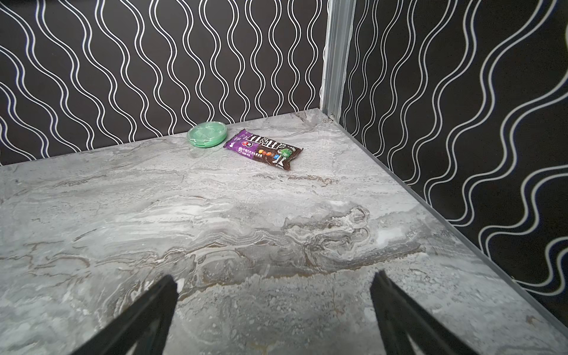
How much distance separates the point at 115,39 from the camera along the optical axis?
0.344 meters

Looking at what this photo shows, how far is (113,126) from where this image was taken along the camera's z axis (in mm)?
414

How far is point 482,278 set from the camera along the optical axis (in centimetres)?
18.0

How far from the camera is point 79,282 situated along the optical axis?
0.198 meters

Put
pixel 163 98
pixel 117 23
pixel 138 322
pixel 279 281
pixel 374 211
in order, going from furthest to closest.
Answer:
1. pixel 163 98
2. pixel 117 23
3. pixel 374 211
4. pixel 279 281
5. pixel 138 322

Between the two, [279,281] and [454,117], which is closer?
[279,281]

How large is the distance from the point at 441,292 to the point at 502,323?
0.127 feet

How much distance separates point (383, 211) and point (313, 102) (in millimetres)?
337

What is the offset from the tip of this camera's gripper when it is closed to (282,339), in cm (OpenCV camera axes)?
(0.8, 7.3, 6.2)

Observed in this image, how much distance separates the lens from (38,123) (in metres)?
0.379

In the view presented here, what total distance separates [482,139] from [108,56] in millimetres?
566

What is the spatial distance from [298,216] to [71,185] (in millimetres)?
353

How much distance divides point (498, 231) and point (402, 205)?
0.332 ft

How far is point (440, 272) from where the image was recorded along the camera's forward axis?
0.186m

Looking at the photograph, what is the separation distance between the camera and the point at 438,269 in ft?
0.616

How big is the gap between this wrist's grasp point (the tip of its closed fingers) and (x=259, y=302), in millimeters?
101

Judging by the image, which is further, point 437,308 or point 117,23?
point 117,23

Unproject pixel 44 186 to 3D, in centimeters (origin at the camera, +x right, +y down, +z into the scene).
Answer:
(-36.1, 2.1, 31.1)

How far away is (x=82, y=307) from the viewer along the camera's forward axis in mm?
181

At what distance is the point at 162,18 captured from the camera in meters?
0.344

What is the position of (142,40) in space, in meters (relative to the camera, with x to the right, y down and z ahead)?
(-0.234, -0.221, 0.354)

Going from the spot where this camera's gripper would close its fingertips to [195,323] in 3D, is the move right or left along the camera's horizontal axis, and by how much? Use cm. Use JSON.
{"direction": "left", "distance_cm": 6.4}

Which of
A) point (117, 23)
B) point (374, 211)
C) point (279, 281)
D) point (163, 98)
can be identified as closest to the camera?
point (279, 281)

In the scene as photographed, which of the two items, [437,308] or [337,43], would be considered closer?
[437,308]

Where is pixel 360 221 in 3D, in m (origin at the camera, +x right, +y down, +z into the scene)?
(0.102, 0.054, 0.232)

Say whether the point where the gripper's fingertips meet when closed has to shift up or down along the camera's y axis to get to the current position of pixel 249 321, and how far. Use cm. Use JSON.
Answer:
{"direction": "down", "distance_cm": 6.6}

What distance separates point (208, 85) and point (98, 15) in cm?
18.8
